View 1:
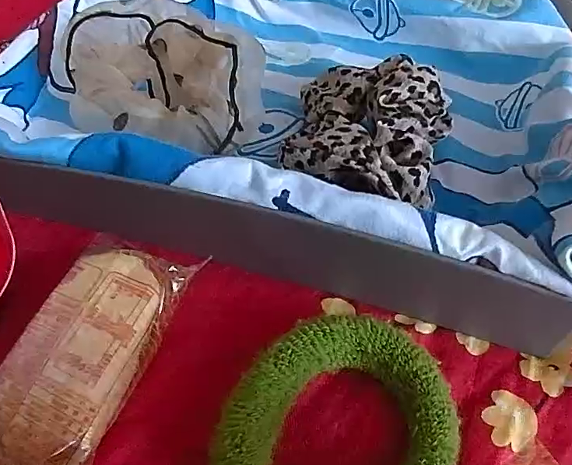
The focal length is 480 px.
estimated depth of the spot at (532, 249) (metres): 0.143
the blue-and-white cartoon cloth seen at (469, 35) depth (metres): 0.271
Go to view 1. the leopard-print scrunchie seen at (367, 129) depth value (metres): 0.192
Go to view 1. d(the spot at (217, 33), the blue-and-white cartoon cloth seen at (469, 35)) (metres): 0.158
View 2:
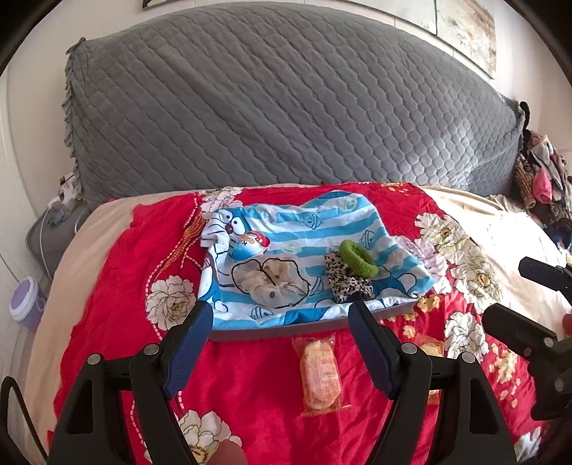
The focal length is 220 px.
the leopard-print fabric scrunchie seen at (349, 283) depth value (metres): 0.293
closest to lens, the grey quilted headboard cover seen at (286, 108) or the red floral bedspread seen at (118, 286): red floral bedspread
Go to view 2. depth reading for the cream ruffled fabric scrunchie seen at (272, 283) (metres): 0.306
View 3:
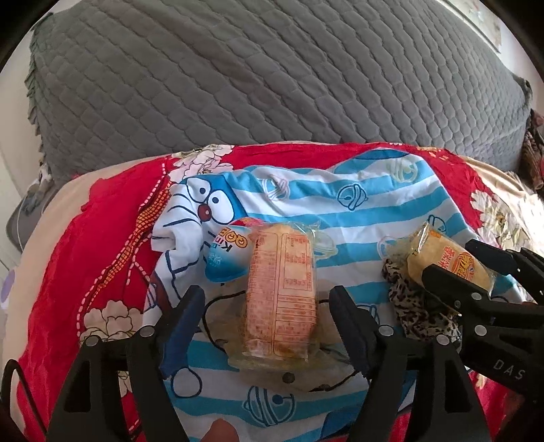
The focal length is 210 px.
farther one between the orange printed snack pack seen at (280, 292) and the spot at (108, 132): spot at (108, 132)
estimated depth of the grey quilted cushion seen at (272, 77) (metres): 0.321
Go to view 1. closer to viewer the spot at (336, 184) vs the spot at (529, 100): spot at (336, 184)
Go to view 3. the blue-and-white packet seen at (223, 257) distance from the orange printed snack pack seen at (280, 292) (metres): 0.061
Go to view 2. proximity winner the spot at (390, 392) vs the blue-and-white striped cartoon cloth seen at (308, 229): spot at (390, 392)
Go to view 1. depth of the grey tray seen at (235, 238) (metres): 0.172
